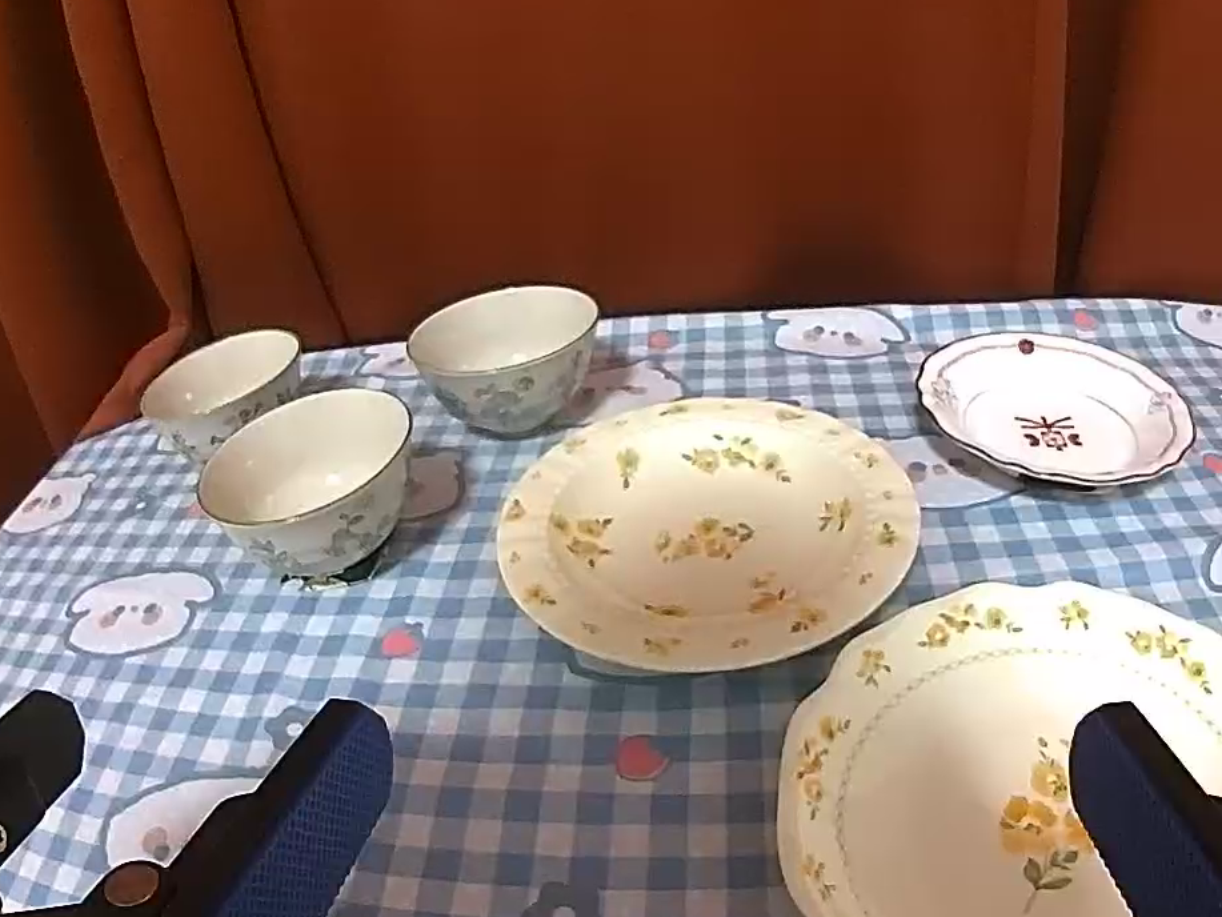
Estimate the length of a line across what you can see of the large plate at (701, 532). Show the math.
Real size ≈ 20.2 cm
Edge pixels: (497, 535), (917, 535)
Apparent size = 917 - 497 = 420 px
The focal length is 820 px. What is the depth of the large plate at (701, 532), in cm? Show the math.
Distance = focal length × real size / apparent size = 820 × 20.2 / 420 = 39.4 cm
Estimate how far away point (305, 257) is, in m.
0.604
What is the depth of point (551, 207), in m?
0.595
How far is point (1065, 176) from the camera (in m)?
0.599
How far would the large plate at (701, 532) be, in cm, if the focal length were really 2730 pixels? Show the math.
Distance = focal length × real size / apparent size = 2730 × 20.2 / 420 = 131.3 cm
